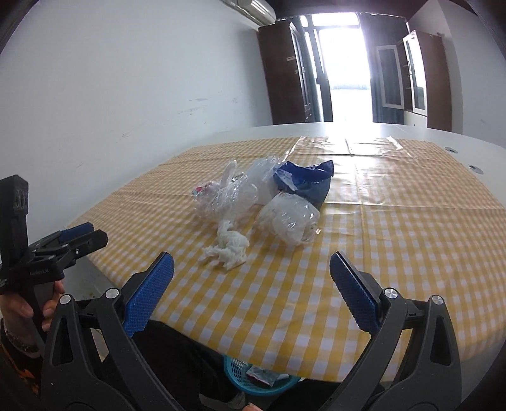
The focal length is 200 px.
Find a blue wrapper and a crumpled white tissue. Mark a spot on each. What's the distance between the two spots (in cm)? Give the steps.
Blue wrapper: at (305, 182), depth ≈ 27.3 cm
Crumpled white tissue: at (229, 247), depth ≈ 22.9 cm
Gap in the image plane ≈ 13.3 cm
Depth gap = 27.3 - 22.9 = 4.4 cm
Total distance = sqrt(gap in the image plane^2 + depth gap^2) = sqrt(13.3^2 + 4.4^2) = 14.0 cm
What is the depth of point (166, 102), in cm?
93.4
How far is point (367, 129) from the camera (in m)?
0.779
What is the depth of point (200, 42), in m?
1.074
